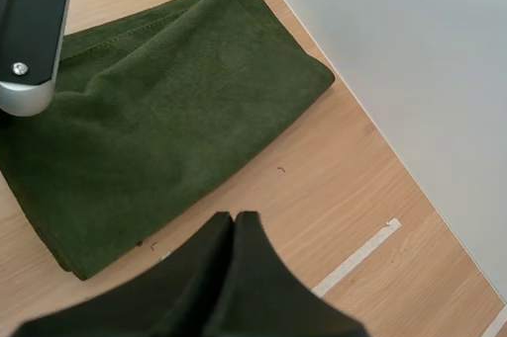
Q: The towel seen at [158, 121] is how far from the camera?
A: The distance between the lens and the towel seen at [158, 121] is 39.6 centimetres.
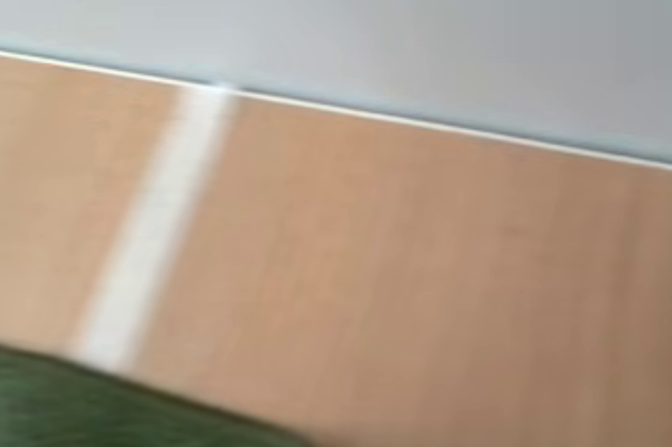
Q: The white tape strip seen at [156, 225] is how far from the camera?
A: The distance between the lens and the white tape strip seen at [156, 225] is 17.0 centimetres.
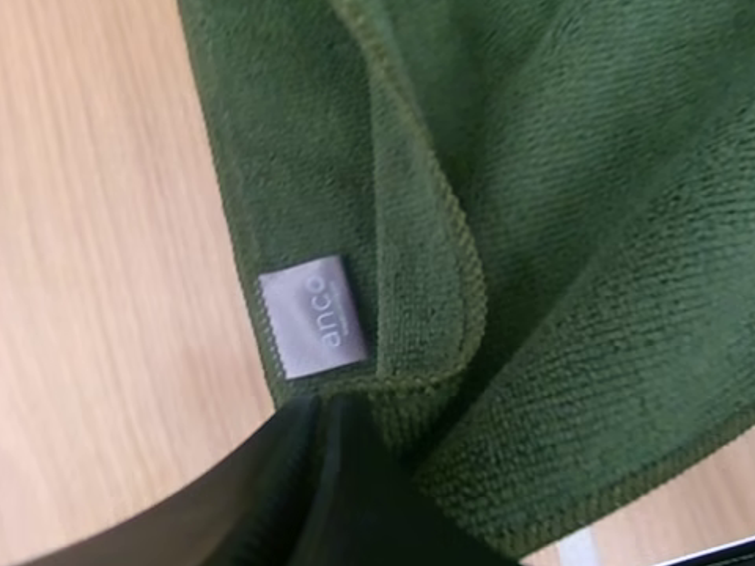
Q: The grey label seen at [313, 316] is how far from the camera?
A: The distance between the lens and the grey label seen at [313, 316] is 18.0 centimetres.
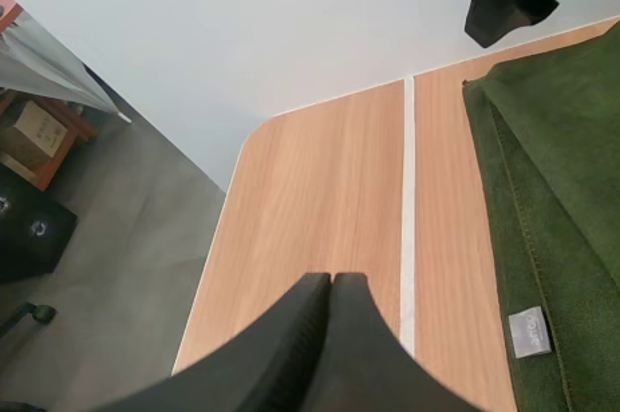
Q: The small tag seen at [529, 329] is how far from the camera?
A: The distance between the lens and the small tag seen at [529, 329] is 35.0 centimetres.
